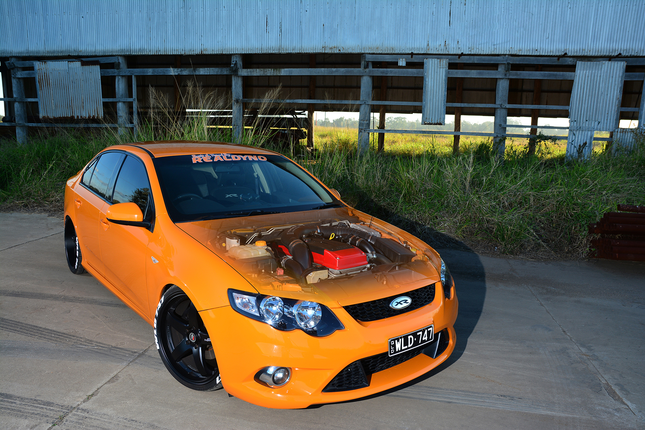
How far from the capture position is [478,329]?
11.8 ft

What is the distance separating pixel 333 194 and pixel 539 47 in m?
8.59

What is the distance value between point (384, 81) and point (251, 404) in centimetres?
1732

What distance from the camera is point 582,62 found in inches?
400

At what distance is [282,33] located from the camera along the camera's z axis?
10750 mm

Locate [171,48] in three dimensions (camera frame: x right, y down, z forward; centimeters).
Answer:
(-392, -430, 1126)

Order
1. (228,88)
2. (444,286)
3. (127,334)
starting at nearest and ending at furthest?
(444,286)
(127,334)
(228,88)

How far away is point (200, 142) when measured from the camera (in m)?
4.13

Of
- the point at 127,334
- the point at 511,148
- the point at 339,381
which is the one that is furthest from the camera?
the point at 511,148

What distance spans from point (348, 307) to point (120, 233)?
6.32ft

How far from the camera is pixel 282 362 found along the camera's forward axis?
2.14 meters

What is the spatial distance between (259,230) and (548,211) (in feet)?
15.8

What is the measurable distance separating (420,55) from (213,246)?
963cm

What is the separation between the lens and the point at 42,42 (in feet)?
39.2

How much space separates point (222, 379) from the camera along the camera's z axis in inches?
91.0

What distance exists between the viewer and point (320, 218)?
3316 millimetres

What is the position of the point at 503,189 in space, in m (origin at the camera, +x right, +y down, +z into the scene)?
(2.70, -0.38, 6.50)

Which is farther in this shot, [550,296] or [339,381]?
[550,296]

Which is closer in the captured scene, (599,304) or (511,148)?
(599,304)

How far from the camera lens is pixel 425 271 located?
106 inches

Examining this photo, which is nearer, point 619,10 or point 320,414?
point 320,414

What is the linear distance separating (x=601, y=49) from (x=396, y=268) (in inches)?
398

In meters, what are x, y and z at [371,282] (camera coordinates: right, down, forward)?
(0.27, 0.38, 2.41)
